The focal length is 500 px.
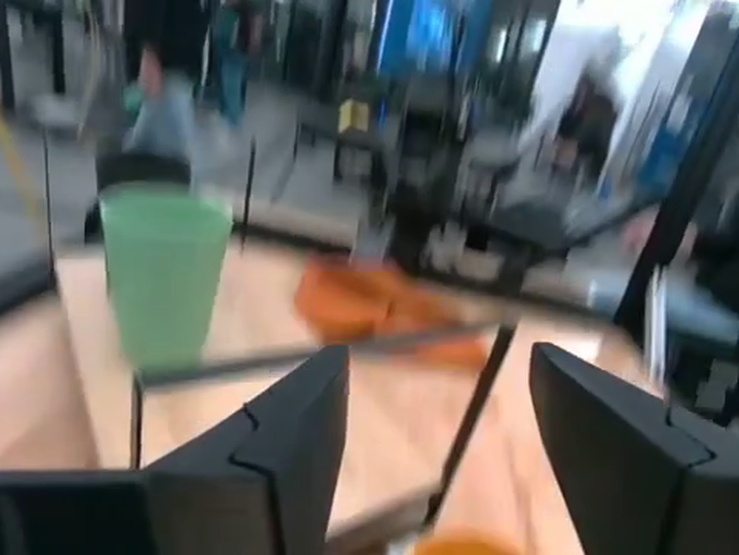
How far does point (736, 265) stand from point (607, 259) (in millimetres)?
947

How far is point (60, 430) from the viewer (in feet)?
1.261

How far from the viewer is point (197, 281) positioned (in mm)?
367

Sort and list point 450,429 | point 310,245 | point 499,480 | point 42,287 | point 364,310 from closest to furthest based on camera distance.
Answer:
point 499,480
point 450,429
point 42,287
point 364,310
point 310,245

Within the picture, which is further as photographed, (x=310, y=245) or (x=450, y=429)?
(x=310, y=245)

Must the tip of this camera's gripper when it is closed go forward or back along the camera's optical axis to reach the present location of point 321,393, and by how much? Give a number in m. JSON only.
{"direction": "back", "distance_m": 0.028}

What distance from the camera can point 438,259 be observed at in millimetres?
836

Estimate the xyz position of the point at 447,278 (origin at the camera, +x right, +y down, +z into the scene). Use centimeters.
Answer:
(12.5, 0.1, 79.1)

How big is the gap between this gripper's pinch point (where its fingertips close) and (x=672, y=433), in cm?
5.1

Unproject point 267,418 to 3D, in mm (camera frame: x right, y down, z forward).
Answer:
(-14, 20, 71)

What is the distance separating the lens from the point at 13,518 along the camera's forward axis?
0.037 m

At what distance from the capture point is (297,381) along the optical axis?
8.5 centimetres

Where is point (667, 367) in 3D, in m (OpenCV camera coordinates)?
(0.405, 0.122, 0.649)

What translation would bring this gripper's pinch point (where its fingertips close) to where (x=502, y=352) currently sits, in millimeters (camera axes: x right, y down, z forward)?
(65, 25, 190)

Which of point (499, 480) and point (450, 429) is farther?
point (450, 429)

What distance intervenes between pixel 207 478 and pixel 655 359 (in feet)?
2.380

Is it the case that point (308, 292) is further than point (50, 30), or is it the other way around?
point (50, 30)

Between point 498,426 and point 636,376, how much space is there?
27.2cm

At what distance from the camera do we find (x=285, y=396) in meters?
0.079

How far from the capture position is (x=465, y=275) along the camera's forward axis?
2.670 feet

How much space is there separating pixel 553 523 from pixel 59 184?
3.671 m

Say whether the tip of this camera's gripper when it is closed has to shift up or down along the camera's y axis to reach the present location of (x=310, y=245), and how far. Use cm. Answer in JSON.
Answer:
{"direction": "up", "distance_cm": 7.1}

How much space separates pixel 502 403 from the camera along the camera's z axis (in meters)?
0.519

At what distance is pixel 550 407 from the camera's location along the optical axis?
0.091m

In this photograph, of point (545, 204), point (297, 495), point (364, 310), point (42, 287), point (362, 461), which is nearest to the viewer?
point (297, 495)

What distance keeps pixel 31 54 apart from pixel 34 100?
350 mm

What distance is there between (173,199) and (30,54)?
4.777m
